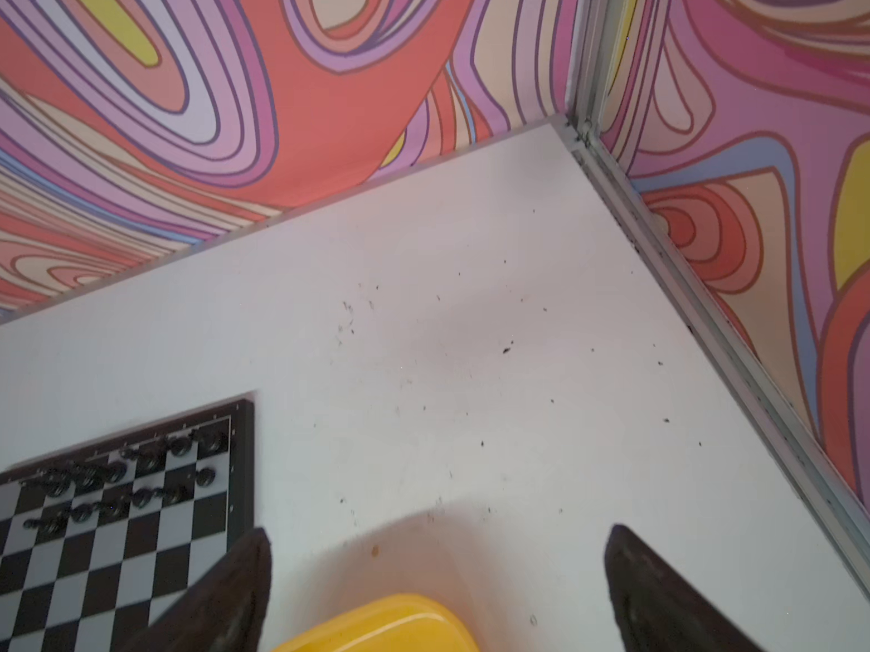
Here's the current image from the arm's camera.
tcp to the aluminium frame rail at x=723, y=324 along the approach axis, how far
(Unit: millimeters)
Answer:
266 mm from the fingertips.
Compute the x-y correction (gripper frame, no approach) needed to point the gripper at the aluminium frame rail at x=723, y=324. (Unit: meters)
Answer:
The gripper should go 0.287 m to the right and 0.070 m down.
